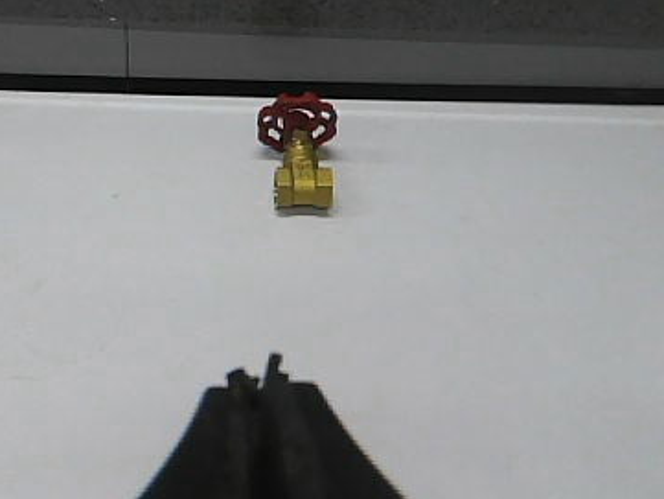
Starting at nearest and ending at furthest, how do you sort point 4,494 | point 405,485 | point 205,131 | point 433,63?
point 4,494 → point 405,485 → point 205,131 → point 433,63

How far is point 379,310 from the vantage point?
493 mm

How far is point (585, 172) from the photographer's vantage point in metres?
0.61

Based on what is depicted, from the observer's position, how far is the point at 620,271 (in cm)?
53.8

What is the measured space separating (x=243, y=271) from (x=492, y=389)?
148 millimetres

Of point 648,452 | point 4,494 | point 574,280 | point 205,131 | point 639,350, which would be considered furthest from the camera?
point 205,131

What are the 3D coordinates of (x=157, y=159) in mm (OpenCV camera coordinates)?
(-113, -59, 577)

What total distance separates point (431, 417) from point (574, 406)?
7.3cm

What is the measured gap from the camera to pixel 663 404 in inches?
18.27

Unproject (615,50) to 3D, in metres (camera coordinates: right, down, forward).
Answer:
(0.196, -0.138, 0.649)

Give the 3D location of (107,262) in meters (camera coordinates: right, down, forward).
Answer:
(-0.126, 0.007, 0.499)

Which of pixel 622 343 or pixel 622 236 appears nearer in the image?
pixel 622 343

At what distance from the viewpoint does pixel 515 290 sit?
1.695ft

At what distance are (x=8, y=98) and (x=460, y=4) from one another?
31.7cm

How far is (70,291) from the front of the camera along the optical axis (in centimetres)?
47.8

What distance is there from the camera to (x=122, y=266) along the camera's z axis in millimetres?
499

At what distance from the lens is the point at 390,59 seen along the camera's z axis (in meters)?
0.64

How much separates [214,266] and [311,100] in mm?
129

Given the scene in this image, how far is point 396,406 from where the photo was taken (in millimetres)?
445

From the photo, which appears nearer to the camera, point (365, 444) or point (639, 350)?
point (365, 444)

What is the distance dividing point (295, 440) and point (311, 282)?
0.40 m

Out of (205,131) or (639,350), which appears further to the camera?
(205,131)

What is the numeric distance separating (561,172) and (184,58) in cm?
26.6
